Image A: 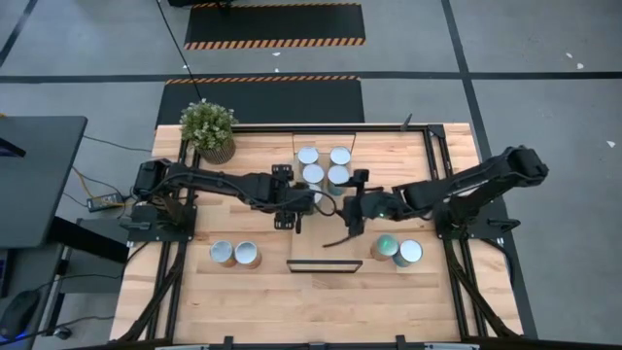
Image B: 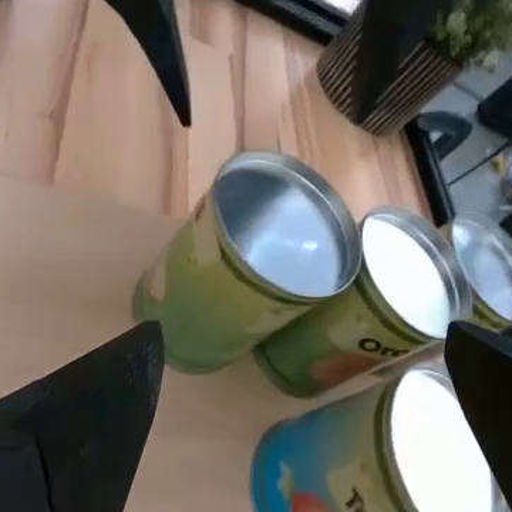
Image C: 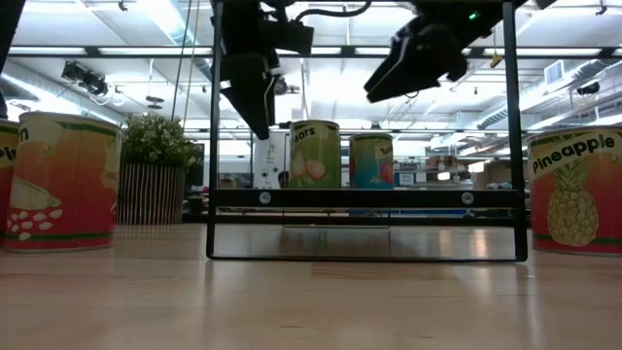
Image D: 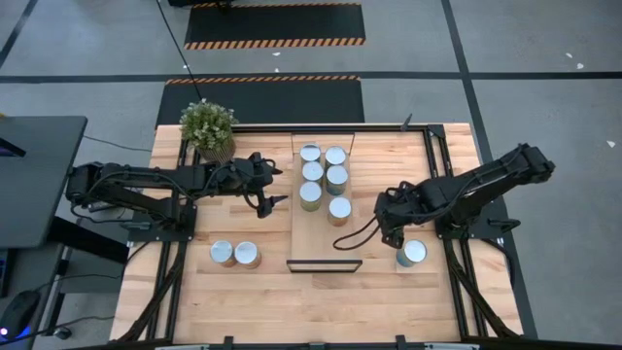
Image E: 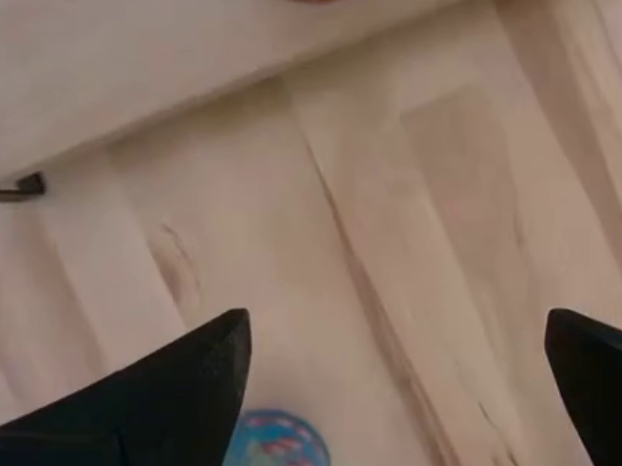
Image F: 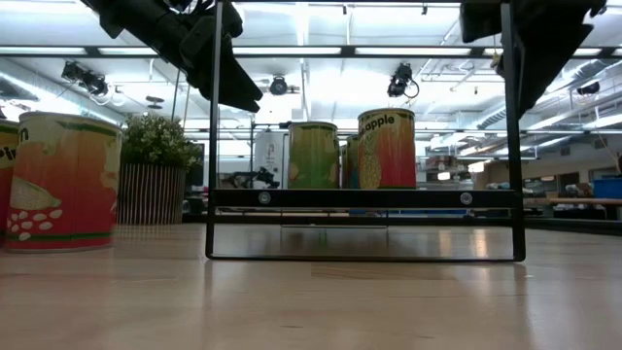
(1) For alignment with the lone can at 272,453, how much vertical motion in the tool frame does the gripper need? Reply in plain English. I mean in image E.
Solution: The lone can at 272,453 is 3.4 inches down.
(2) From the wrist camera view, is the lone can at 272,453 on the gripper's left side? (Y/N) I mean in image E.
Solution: Y.
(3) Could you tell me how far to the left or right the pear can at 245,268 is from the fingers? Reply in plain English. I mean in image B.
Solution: 0.7 inches left, approximately.
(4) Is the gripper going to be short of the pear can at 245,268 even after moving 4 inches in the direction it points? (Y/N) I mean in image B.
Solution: N.
